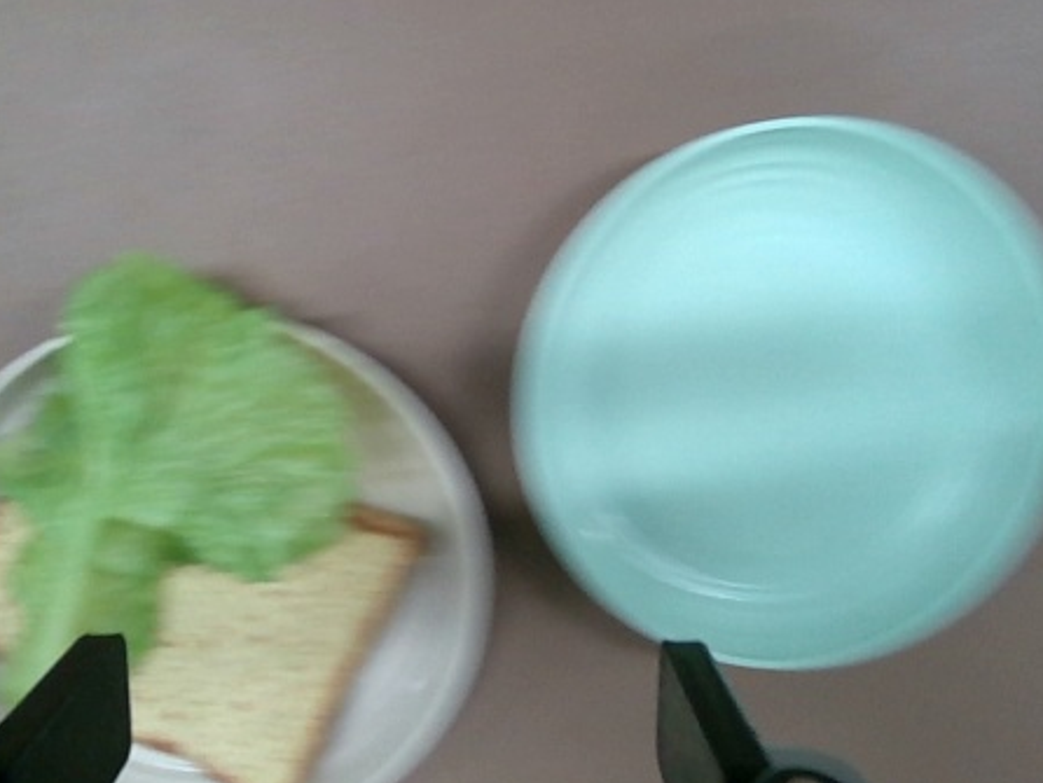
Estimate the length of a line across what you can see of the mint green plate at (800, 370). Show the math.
Real size ≈ 19.7 cm
Edges: (799, 120), (799, 667)
Apparent size = 667 - 120 = 547 px
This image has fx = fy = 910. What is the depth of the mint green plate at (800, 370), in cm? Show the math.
Depth = focal length × real size / apparent size = 910 × 19.7 / 547 = 32.8 cm
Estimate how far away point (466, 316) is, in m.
0.334
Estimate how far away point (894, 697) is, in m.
0.363
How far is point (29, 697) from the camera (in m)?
0.127
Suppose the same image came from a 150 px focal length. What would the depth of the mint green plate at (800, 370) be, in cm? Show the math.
Depth = focal length × real size / apparent size = 150 × 19.7 / 547 = 5.4 cm
